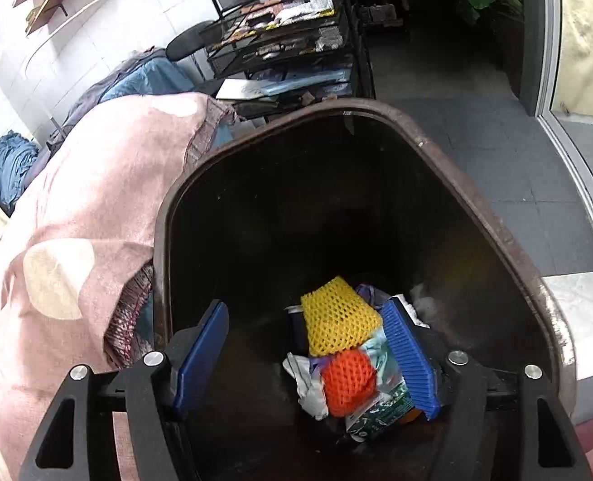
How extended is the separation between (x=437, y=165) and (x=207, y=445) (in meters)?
0.23

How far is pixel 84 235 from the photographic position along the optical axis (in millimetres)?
165

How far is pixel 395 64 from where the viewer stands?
1615mm

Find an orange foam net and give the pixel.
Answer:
(348, 383)

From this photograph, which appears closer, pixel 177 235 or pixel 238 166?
pixel 177 235

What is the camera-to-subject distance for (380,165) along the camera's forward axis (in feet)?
0.77

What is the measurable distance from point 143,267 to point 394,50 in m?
2.45

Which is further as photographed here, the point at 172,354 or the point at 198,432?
the point at 198,432

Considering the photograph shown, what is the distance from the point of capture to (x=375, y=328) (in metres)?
0.31

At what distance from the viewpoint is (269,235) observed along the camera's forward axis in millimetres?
306

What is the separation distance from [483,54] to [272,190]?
2.37 m

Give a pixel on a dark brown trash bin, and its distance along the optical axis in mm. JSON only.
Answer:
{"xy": [482, 213], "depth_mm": 128}

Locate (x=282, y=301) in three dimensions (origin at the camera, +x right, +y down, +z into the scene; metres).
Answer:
(-0.019, 0.083, 0.373)

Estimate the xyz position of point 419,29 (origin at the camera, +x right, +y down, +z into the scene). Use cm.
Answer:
(124.1, -215.3, 203.0)

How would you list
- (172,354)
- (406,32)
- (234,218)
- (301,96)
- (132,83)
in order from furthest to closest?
(406,32)
(132,83)
(301,96)
(234,218)
(172,354)

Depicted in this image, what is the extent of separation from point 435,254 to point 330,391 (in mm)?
199

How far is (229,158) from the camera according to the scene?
23.6 cm

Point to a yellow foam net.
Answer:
(337, 321)

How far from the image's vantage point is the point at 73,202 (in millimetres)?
175

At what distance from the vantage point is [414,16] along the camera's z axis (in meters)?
2.14
